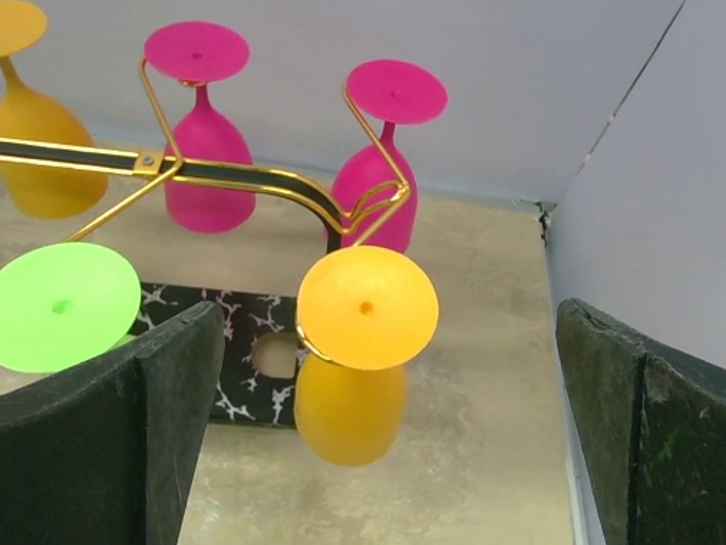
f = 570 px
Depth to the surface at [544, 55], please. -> approximately 611mm
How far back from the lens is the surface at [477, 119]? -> approximately 692mm
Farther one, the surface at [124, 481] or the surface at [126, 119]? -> the surface at [126, 119]
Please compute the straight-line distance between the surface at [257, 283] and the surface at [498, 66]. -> approximately 370mm
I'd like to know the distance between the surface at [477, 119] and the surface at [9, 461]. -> approximately 683mm
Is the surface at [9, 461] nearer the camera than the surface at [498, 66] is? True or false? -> true
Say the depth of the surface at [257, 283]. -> approximately 646mm
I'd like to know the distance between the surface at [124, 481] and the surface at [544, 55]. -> approximately 633mm
